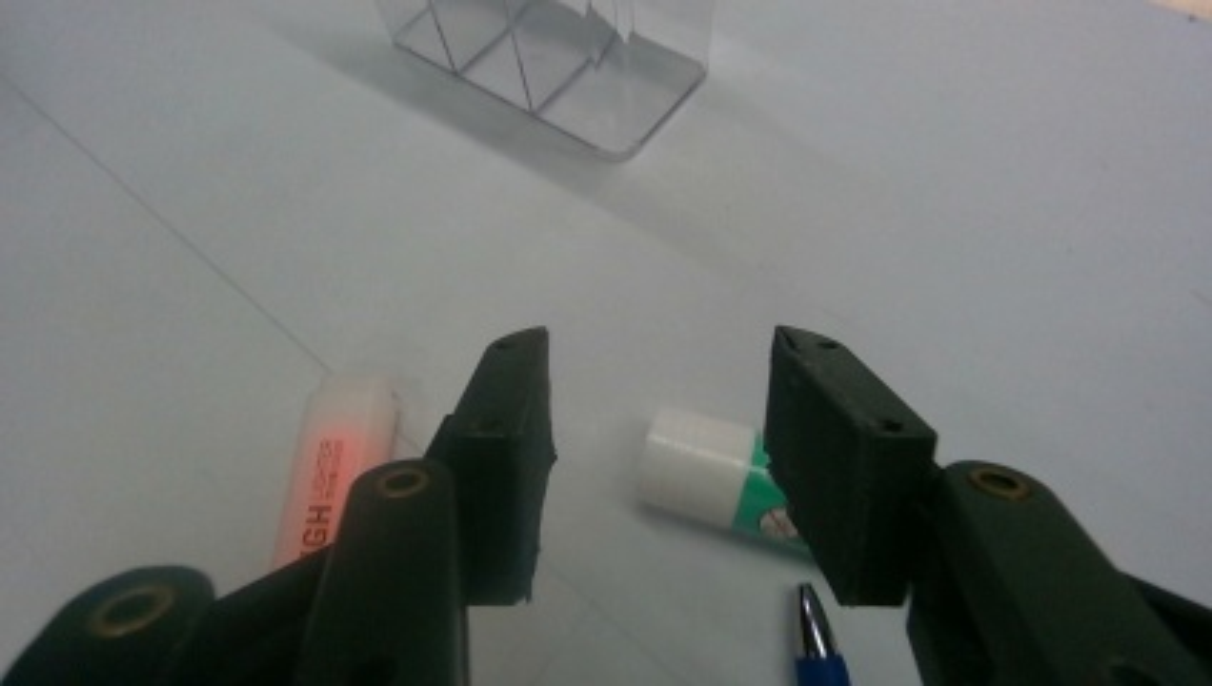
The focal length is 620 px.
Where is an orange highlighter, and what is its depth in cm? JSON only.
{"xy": [333, 473], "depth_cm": 16.5}
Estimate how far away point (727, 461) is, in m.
0.15
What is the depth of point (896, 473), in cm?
7.2
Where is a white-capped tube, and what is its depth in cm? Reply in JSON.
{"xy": [707, 475], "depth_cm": 15.0}
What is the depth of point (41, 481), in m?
0.19
